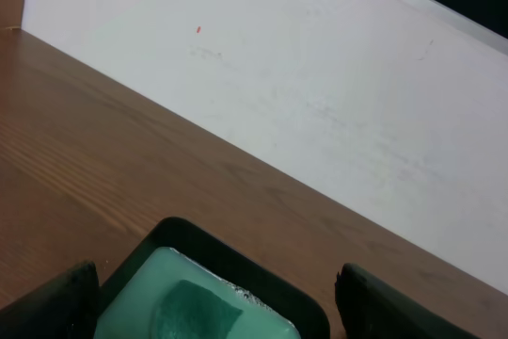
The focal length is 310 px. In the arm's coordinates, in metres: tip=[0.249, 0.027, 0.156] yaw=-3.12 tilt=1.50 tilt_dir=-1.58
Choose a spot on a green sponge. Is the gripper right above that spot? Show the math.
Green sponge: at (194, 315)
Going straight down, the gripper lands: below the image
Offset right in the image ≈ 0.046 m
Offset up in the image ≈ 0.084 m
Image right, in the arm's axes = (cos(yaw), sin(yaw)) = (cos(-3.12), sin(-3.12)) = (-1.000, -0.022)
Image up, in the arm's axes = (-sin(yaw), cos(yaw)) = (0.022, -1.000)
Move = offset right × image right + offset up × image up = 0.046 × (-1.000, -0.022) + 0.084 × (0.022, -1.000) = (-0.044, -0.085) m
Target = tip + move = (0.249, 0.027) + (-0.044, -0.085) = (0.205, -0.058) m
Distance to move = √((-0.044)² + (-0.085)²) = 0.096 m
Lined up (within 0.02 m)? 0.096 ≥ 0.02, so no
